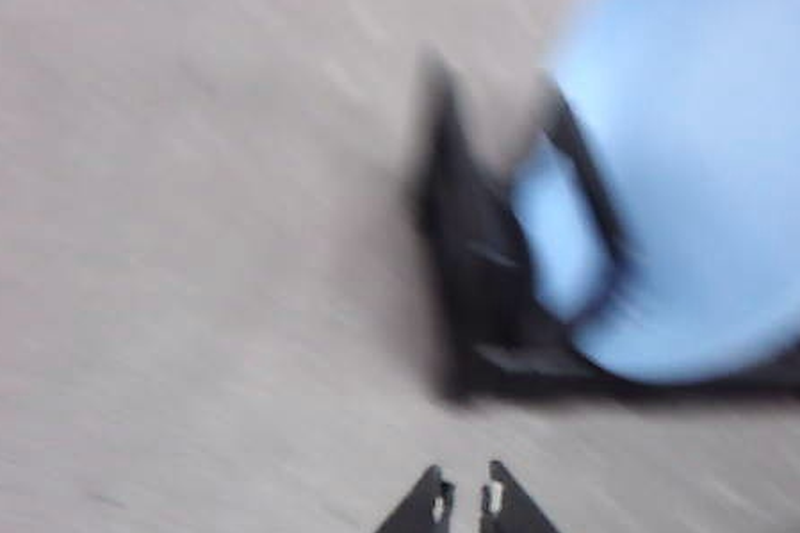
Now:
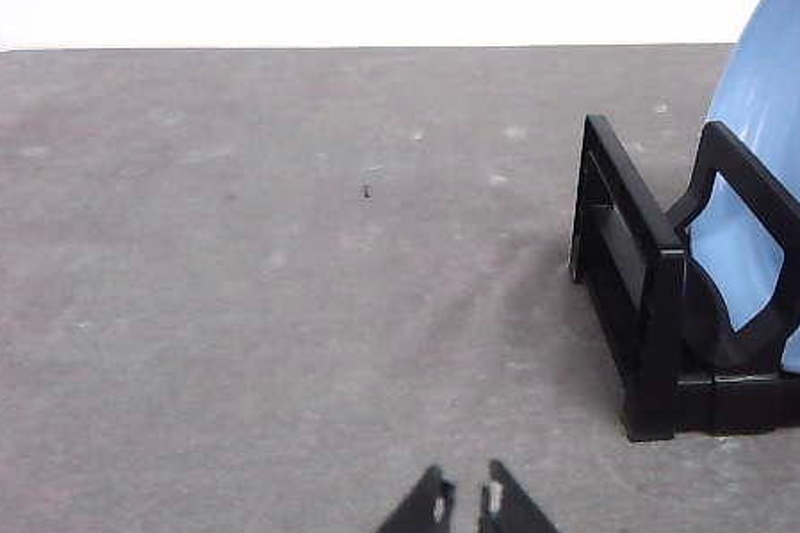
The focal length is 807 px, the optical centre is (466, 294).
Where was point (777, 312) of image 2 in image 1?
[592, 309]
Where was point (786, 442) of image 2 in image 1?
[580, 420]
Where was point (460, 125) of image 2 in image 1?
[317, 10]
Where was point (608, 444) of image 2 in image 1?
[422, 412]
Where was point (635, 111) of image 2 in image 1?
[501, 23]
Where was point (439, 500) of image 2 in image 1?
on the gripper
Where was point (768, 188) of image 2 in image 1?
[604, 187]
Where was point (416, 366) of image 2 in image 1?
[241, 309]
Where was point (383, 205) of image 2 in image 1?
[223, 104]
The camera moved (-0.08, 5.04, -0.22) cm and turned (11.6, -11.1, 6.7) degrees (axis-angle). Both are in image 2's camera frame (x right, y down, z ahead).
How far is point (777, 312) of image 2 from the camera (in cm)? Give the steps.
In image 1: (592, 309)
Lens distortion: small
With the camera's turn undone = (592, 309) rotated by (-11.6, 11.1, -6.7) degrees = (776, 455)
Parallax in y = 455 − 312 = 143 px
Pixels from centre = 455 − 294 = 161 px
Depth = (focal length × move down − pixels from centre × move ahead) / parallax = (807 × 5.04 − 161 × (-0.22)) / 143 = (4067.28 − (-35.42)) / 143 = 4102.7 / 143 = 28.7 cm
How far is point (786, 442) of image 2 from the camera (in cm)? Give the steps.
In image 1: (580, 420)
Lens distortion: small
With the camera's turn undone = (580, 420) rotated by (-11.6, 11.1, -6.7) degrees = (783, 581)
Parallax in y = 581 − 442 = 139 px
Pixels from centre = 581 − 294 = 287 px
Depth = (focal length × move down − pixels from centre × move ahead) / parallax = (807 × 5.04 − 287 × (-0.22)) / 139 = (4067.28 − (-63.14)) / 139 = 4130.42 / 139 = 29.7 cm
